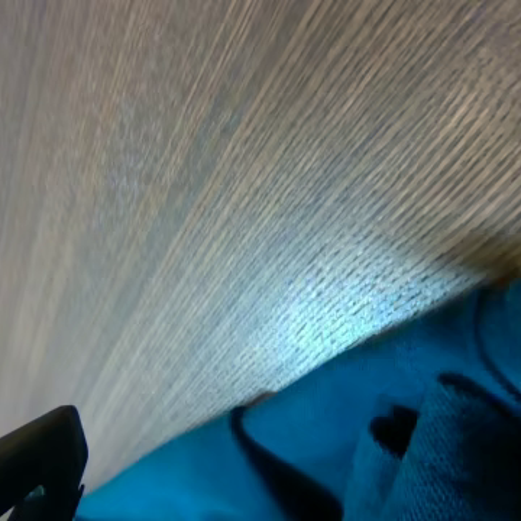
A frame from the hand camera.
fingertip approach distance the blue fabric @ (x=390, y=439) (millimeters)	18
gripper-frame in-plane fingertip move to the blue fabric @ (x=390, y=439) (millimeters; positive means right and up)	18, -20
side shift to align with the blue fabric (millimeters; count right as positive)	18
